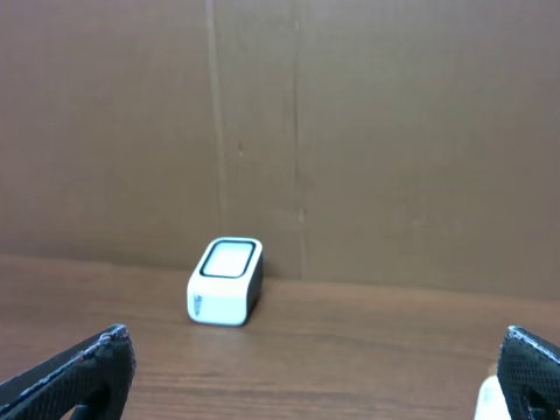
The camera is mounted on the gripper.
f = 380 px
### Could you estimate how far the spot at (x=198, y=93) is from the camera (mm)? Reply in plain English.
The depth is 662mm.

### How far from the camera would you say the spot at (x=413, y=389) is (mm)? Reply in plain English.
Looks like 405mm.

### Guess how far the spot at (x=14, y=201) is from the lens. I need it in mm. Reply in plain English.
The depth is 874mm.

